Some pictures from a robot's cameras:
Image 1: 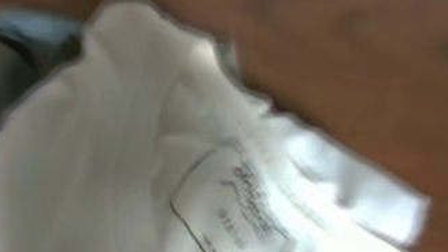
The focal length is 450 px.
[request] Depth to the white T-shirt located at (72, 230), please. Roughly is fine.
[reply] About 0.18 meters
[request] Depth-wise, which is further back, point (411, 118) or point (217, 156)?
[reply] Point (411, 118)
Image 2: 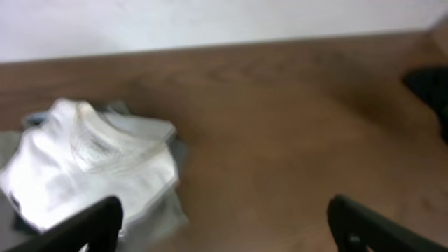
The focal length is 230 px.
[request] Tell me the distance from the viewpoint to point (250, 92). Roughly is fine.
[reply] About 0.60 meters
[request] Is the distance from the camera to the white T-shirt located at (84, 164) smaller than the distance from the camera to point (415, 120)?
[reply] Yes
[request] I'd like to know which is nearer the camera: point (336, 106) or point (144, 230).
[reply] Point (144, 230)
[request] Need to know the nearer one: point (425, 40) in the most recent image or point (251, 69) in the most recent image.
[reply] Point (251, 69) in the most recent image
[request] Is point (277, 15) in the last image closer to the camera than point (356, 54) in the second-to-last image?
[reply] No
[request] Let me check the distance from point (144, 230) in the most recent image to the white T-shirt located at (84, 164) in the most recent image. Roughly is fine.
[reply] About 0.13 meters
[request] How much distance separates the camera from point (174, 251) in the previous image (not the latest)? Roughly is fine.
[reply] About 0.20 meters
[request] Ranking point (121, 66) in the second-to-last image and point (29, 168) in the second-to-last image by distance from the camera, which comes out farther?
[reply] Point (121, 66) in the second-to-last image
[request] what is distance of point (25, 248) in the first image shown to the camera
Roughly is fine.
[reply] About 0.17 meters
